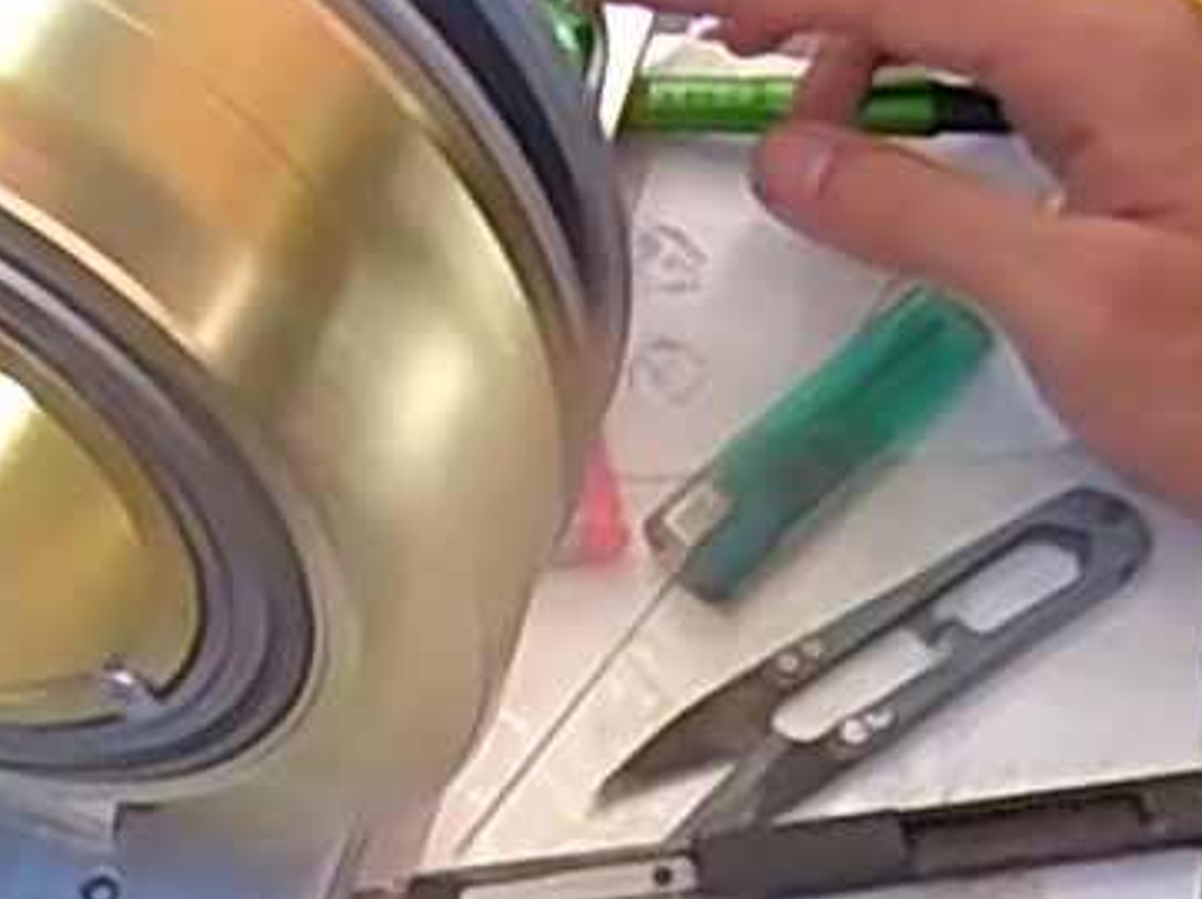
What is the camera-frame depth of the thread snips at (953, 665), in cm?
33.6
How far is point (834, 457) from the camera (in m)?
0.355
